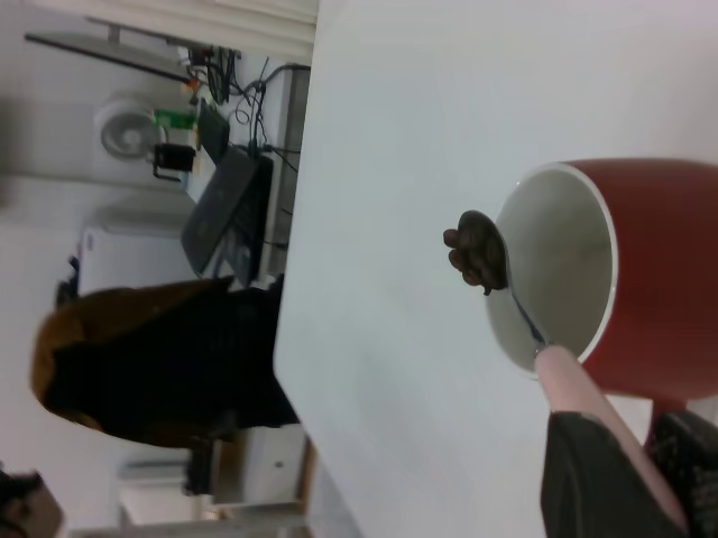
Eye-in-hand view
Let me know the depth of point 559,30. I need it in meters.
0.388 m from the camera.
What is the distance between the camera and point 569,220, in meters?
Somewhere near 0.264 m.
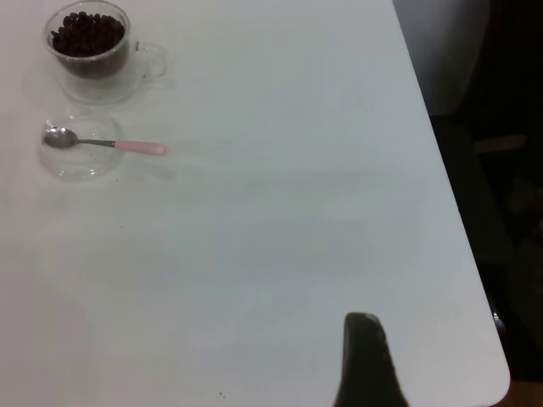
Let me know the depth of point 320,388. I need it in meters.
0.440 m from the camera.
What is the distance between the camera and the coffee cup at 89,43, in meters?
Somewhere near 0.545 m.
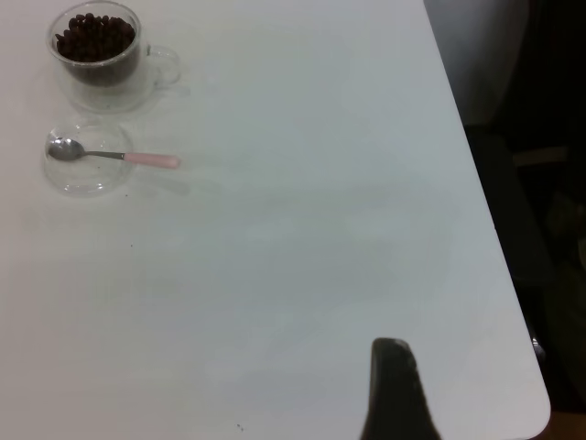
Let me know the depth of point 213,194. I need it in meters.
0.536 m from the camera.
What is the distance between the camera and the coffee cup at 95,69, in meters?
Somewhere near 0.529 m.
